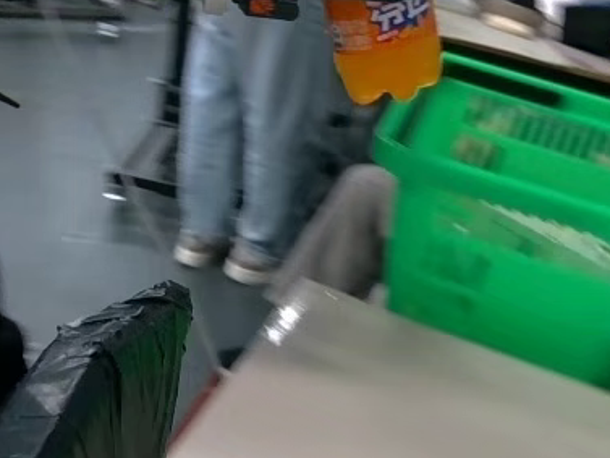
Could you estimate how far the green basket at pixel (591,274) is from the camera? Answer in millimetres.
460 millimeters
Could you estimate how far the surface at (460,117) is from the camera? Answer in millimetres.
695 millimeters
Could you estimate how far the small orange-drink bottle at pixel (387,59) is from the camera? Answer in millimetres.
384 millimeters
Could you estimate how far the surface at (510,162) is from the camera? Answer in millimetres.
690 millimeters
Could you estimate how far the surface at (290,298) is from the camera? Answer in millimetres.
507 millimeters
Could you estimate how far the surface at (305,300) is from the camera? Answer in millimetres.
507 millimeters
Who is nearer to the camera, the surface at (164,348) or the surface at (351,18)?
the surface at (164,348)
